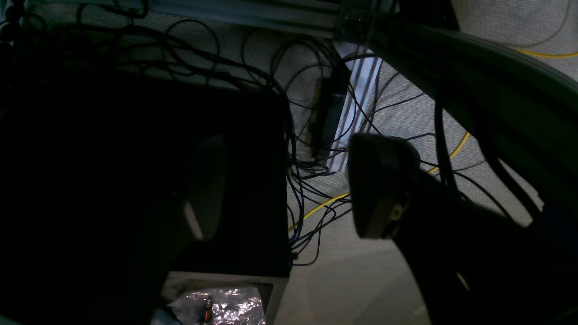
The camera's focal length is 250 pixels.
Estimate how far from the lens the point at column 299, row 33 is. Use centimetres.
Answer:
47.6 cm
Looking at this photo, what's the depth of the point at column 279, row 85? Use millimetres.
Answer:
588 mm
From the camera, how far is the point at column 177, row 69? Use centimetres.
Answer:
56.8 cm
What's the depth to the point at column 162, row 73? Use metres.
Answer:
0.571 m
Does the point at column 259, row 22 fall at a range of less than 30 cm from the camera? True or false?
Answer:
false
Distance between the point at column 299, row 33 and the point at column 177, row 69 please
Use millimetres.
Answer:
299 mm
